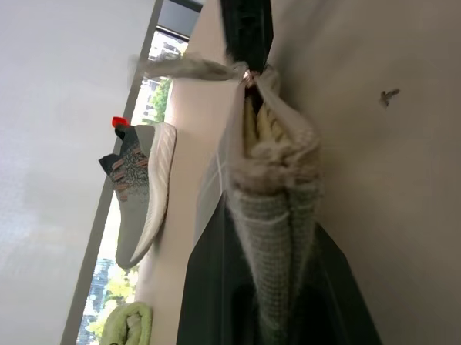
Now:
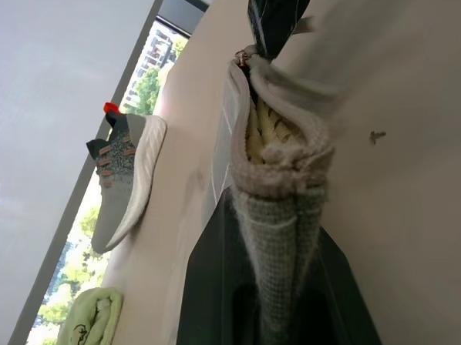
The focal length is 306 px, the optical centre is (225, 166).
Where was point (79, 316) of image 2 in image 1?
[111, 334]
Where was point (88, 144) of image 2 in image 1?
[100, 160]
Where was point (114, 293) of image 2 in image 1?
[143, 308]
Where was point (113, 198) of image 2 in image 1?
[131, 211]
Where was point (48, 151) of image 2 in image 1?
[69, 173]
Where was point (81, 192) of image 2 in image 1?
[105, 209]
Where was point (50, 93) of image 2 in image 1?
[64, 117]
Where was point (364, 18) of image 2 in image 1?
out of view
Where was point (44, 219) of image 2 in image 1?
[73, 240]
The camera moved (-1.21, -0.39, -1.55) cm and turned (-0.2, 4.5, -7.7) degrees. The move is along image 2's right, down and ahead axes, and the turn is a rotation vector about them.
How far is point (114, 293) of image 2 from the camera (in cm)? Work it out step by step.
Match in image 1: (143, 308)
Lens distortion: small
Without the rotation = (143, 308) rotated by (0.2, -4.5, 7.7) degrees = (98, 296)
Shift in x = 98 − 114 = -16 px
Pixels from centre = 98 − 225 = -127 px
Depth = (focal length × move right − pixels from centre × move ahead) / shift = (306 × (-1.21) − (-127) × (-1.55)) / (-16) = (-370.26 − 196.85) / (-16) = -567.11 / (-16) = 35.4 cm
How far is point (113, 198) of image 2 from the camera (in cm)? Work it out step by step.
Match in image 1: (131, 211)
Lens distortion: small
Without the rotation = (131, 211) rotated by (0.2, -4.5, 7.7) degrees = (99, 196)
Shift in x = 99 − 113 = -14 px
Pixels from centre = 99 − 225 = -126 px
Depth = (focal length × move right − pixels from centre × move ahead) / shift = (306 × (-1.21) − (-126) × (-1.55)) / (-14) = (-370.26 − 195.3) / (-14) = -565.56 / (-14) = 40.4 cm
